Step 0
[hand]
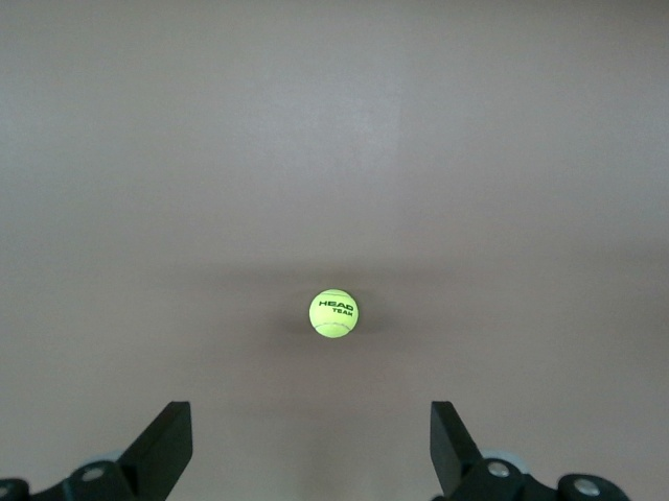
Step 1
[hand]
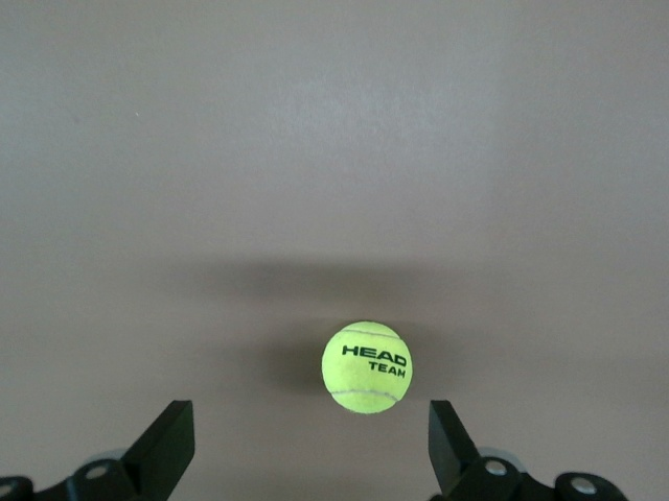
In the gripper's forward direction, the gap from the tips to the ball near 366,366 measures 11cm.
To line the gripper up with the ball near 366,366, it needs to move 3cm right.
